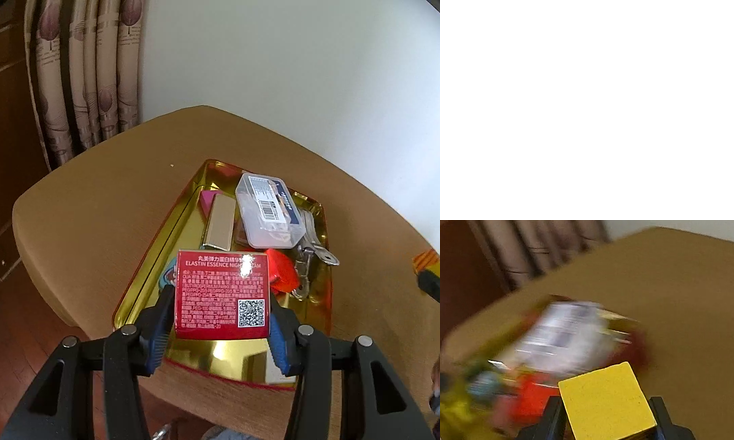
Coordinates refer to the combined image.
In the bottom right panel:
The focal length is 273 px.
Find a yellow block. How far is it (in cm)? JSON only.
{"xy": [606, 410], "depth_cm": 10.0}
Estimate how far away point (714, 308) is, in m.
0.320
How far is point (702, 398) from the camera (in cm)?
23.2
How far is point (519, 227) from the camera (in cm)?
85.2
